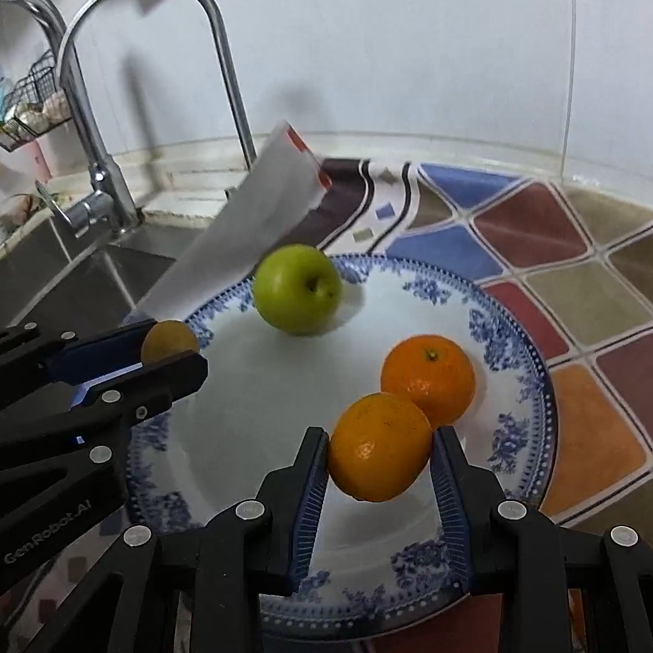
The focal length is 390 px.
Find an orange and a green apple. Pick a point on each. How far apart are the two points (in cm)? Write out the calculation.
Orange: pixel (382, 438), depth ~ 10.8 cm
Green apple: pixel (296, 285), depth ~ 19.6 cm
Offset in the image plane ~ 7.0 cm
Depth offset = 19.6 - 10.8 = 8.8 cm
Straight-line distance = sqrt(offset in the image plane**2 + depth offset**2) = sqrt(7.0**2 + 8.8**2) = 11.2 cm
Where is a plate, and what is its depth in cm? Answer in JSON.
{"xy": [379, 573], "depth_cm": 12.2}
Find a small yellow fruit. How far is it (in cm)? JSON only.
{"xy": [167, 339], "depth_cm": 14.9}
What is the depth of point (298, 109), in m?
0.32
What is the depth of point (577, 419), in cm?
16.7
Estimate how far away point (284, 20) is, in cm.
24.8
